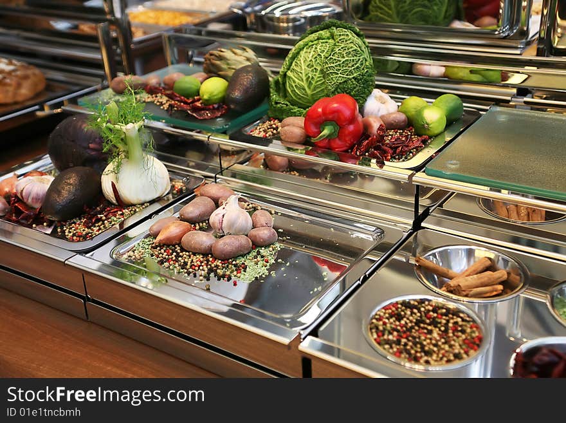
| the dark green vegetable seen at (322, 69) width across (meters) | 0.2 |
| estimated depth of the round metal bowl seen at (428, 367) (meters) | 1.2 |
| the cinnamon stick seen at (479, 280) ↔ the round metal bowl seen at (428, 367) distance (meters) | 0.2 |
